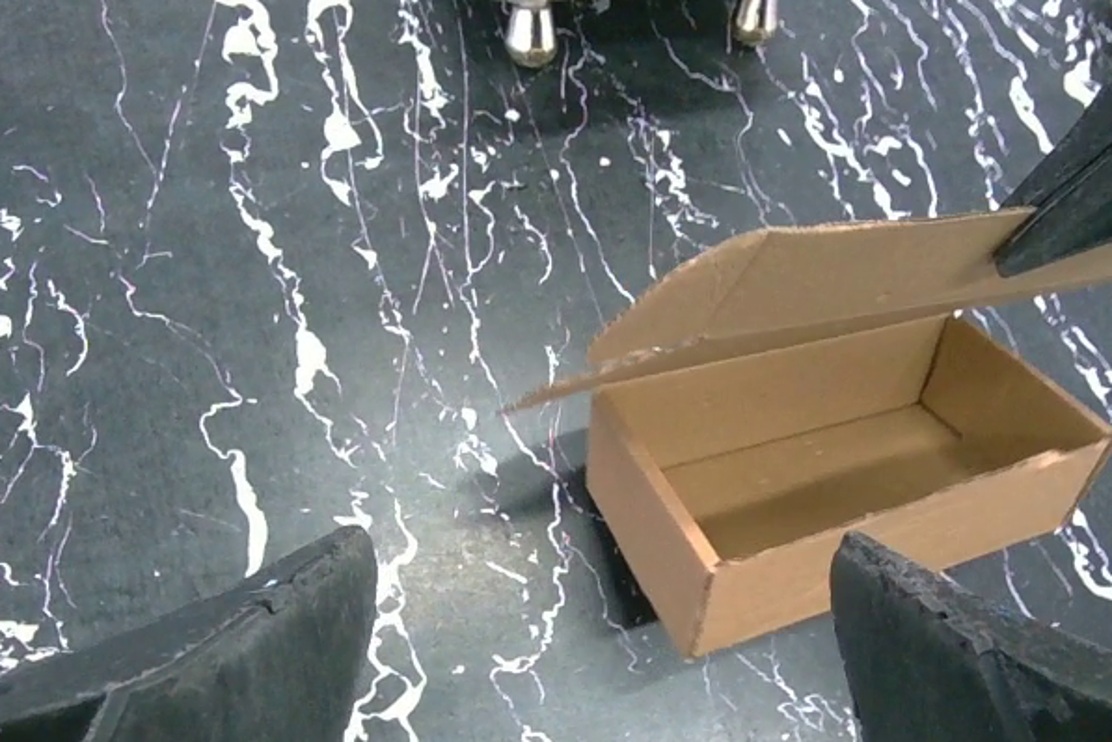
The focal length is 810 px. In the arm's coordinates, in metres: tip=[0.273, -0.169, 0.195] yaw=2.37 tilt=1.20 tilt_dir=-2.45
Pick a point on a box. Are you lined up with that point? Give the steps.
Box: pixel (813, 411)
Going straight down, the gripper lands at: (489, 630)
Gap right in the image ≈ 0.137 m
Gap up in the image ≈ 0.097 m
Image right, in the arm's axes = (cos(yaw), sin(yaw)) = (cos(2.37), sin(2.37)) = (-0.717, 0.697)
Image up, in the arm's axes = (-sin(yaw), cos(yaw)) = (-0.697, -0.717)
Move = gap right · image right + gap up · image up = 0.137 · (-0.717, 0.697) + 0.097 · (-0.697, -0.717) = (-0.166, 0.026) m
New position = tip + move = (0.273, -0.169) + (-0.166, 0.026) = (0.107, -0.143) m
Distance to move = √((-0.166)² + 0.026²) = 0.168 m
Lined up (within 0.02 m)? 0.168 ≥ 0.02, so no
